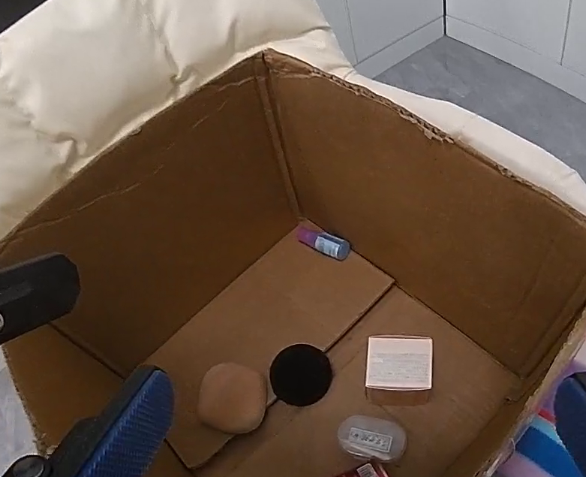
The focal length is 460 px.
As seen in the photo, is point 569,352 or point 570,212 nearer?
point 569,352

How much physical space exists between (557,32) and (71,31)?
3.738 feet

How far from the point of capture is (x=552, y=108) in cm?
107.3

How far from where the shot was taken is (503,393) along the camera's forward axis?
1.170 feet

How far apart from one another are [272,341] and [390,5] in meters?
1.087

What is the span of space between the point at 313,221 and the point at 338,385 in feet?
0.596

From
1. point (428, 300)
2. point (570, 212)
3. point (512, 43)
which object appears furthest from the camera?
point (512, 43)

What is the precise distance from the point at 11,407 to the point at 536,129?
152.3cm

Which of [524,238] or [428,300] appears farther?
[428,300]

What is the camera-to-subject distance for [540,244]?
0.239 meters

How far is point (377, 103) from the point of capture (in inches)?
11.12

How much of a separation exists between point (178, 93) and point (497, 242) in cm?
38.7

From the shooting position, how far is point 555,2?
0.931 metres

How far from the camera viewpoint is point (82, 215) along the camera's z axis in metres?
0.320

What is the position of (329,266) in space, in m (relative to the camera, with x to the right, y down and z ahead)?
(0.037, 0.028, 0.465)

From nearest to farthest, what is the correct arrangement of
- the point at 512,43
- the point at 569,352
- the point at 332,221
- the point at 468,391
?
the point at 569,352 → the point at 468,391 → the point at 332,221 → the point at 512,43

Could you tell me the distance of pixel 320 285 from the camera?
455 millimetres

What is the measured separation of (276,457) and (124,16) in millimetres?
455

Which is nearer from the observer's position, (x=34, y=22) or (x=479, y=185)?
(x=479, y=185)

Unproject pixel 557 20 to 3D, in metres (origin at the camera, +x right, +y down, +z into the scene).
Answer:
(0.669, -0.578, 0.964)

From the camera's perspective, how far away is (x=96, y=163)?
1.003 ft

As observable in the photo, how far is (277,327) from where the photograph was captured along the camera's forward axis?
0.440m

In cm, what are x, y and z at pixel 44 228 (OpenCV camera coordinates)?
(-18.0, -0.7, 30.0)
